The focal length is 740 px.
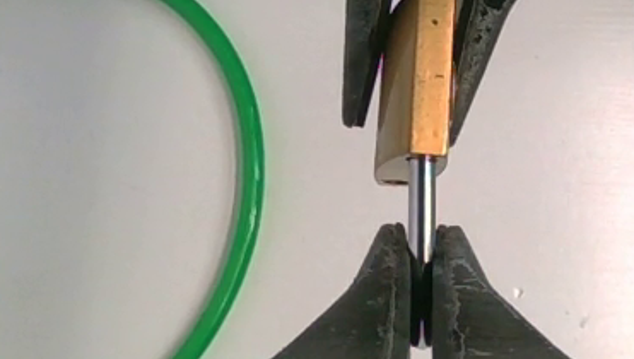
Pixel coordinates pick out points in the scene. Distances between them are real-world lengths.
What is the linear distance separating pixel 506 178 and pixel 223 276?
16.2 cm

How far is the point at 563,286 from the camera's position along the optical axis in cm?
38.9

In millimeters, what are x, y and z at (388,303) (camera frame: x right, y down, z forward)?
(10, 17, 100)

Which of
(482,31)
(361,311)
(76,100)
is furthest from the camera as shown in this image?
(76,100)

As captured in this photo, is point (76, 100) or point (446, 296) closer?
point (446, 296)

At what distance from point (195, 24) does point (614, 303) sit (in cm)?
28.0

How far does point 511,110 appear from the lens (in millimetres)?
406

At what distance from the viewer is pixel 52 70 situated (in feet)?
1.43

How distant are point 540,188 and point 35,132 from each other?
0.924 ft

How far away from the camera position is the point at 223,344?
15.91 inches

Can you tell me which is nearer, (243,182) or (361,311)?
(361,311)

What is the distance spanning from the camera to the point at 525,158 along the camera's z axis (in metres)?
0.40

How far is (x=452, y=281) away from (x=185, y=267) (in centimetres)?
31.9

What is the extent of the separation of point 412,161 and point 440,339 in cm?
4.6

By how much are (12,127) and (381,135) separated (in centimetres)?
34.1

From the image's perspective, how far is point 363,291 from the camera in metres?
0.11

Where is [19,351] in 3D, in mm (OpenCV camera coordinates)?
(-152, 89, 415)

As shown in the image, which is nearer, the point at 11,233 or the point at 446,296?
the point at 446,296

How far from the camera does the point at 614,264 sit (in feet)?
1.27

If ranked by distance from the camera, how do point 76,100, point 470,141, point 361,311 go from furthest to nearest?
point 76,100
point 470,141
point 361,311

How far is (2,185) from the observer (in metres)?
0.43

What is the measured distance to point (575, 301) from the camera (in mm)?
388

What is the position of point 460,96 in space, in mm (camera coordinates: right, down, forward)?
(30, -17, 150)
